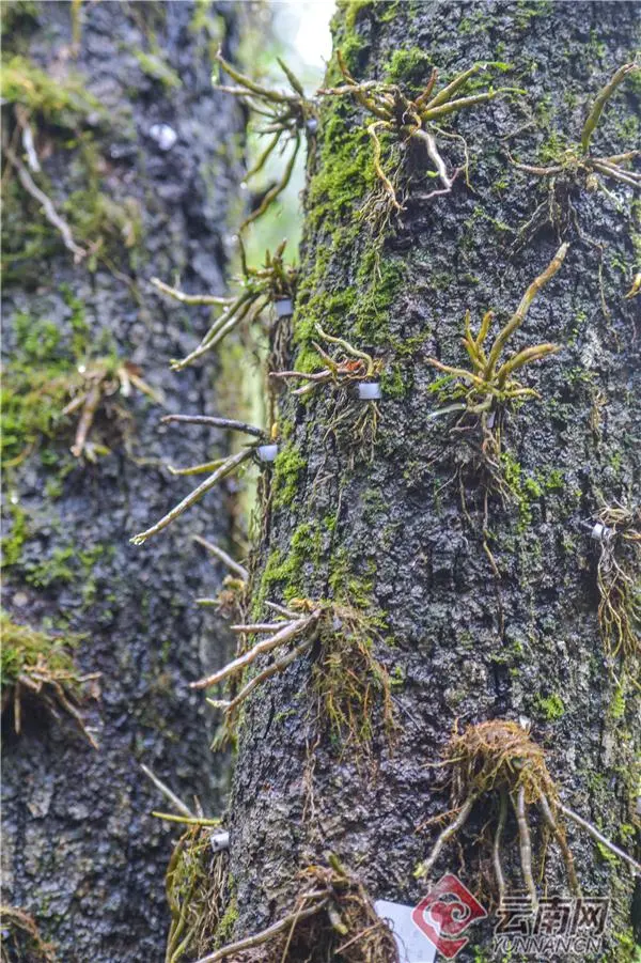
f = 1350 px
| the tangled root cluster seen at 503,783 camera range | 92.0 cm. |
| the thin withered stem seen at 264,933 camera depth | 90.3 cm. |
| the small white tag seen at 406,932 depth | 91.5 cm. |
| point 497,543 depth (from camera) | 98.1 cm. |
